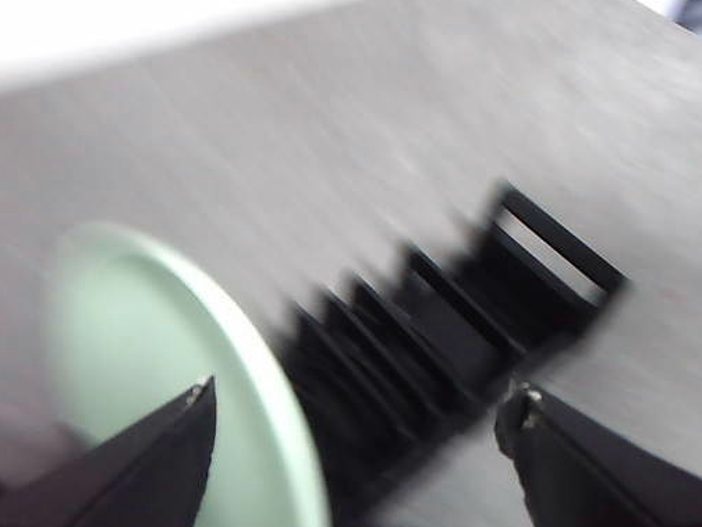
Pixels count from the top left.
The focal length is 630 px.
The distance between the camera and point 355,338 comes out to 0.399 m.
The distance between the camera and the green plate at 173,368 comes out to 0.319 m.
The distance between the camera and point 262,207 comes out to 0.569 m.
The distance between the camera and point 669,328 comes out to 0.524 m.
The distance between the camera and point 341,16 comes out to 0.806 m.
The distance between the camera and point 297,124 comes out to 0.653 m.
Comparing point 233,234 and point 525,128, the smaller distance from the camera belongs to point 233,234.
